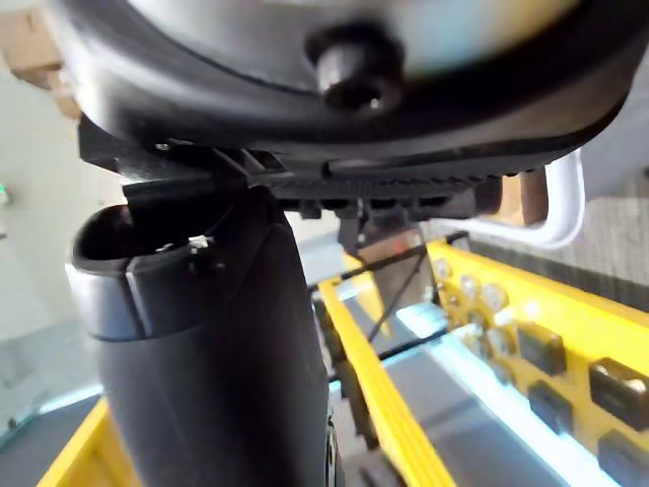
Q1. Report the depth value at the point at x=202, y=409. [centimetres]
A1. 5.1

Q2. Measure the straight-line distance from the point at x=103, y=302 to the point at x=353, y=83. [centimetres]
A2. 5.0

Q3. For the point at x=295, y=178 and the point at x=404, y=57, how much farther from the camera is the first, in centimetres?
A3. 2.6

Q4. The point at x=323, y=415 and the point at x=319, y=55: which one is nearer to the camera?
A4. point at x=319, y=55

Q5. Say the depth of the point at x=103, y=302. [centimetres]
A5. 4.5

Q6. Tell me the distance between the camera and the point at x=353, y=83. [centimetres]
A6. 4.9

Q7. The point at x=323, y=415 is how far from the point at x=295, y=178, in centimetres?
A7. 6.5

